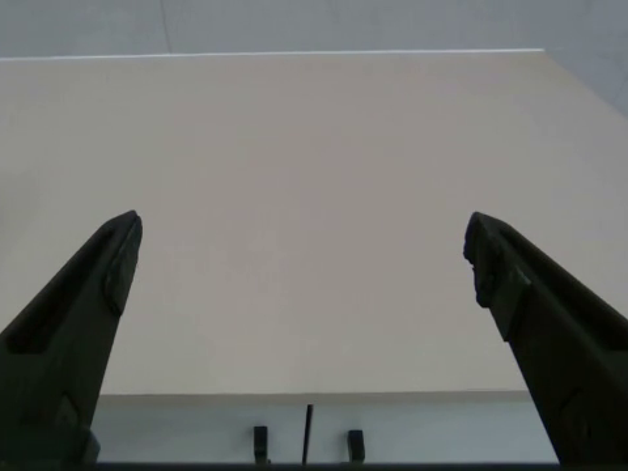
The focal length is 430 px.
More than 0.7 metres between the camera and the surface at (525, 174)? No.
